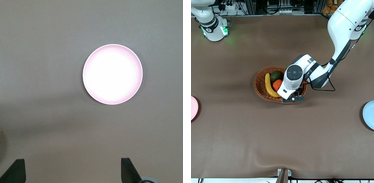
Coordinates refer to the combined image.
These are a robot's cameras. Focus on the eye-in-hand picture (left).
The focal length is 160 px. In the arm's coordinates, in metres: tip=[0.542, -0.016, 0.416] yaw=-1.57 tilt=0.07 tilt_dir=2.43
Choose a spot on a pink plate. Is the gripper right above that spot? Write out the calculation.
Pink plate: pixel (112, 74)
Where the gripper would land: (85, 98)
Gap right in the picture ≈ 0.094 m
Gap up in the picture ≈ 0.084 m
Picture right, in the arm's axes = (cos(yaw), sin(yaw)) = (cos(-1.57), sin(-1.57)) = (0.001, -1.000)
Picture up, in the arm's axes = (-sin(yaw), cos(yaw)) = (1.000, 0.001)
Move = gap right · picture right + gap up · picture up = 0.094 · (0.001, -1.000) + 0.084 · (1.000, 0.001) = (0.084, -0.094) m
Target = tip + move = (0.542, -0.016) + (0.084, -0.094) = (0.626, -0.110) m
Distance to move = √(0.084² + (-0.094)²) = 0.126 m
Lined up (within 0.02 m)? 0.126 ≥ 0.02, so no
